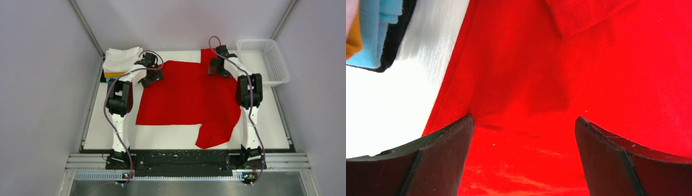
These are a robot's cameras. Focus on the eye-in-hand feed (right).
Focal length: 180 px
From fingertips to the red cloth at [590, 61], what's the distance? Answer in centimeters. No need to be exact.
Around 7 cm to the red cloth at [590, 61].
